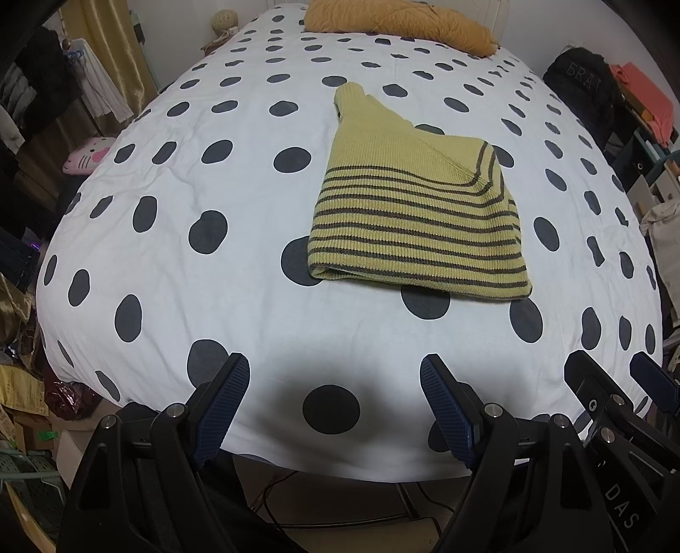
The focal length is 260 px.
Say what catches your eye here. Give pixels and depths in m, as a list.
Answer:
- bed (237, 141): 0.403 m
- sweater (414, 212): 0.277 m

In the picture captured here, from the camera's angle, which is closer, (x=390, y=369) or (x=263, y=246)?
(x=390, y=369)

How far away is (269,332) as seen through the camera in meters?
0.28

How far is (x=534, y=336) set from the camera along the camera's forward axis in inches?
10.58

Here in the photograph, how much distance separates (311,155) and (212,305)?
10.73 inches

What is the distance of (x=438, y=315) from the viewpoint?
0.936 feet

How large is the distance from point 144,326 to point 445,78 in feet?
2.97

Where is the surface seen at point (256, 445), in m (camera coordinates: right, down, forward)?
(-0.092, 0.186, 0.256)

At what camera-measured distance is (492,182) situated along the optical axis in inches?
10.87

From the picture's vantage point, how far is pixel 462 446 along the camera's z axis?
0.226 feet

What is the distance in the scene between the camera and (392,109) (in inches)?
17.46

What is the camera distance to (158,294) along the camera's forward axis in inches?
11.58

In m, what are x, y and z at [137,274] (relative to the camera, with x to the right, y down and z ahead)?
(-0.290, -0.016, 0.304)

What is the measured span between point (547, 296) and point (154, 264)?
567 mm

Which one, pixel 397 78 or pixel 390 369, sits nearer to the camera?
pixel 390 369

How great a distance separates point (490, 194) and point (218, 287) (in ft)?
1.16

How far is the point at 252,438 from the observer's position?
0.26 meters

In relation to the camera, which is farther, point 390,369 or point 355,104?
point 355,104
